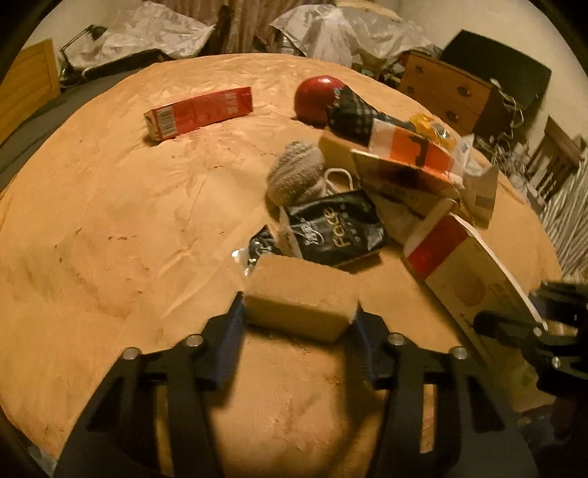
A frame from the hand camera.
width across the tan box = 5.2 centimeters.
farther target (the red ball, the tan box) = The red ball.
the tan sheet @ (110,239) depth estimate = 12.2 centimeters.
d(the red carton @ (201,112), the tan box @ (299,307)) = 24.1 centimeters.
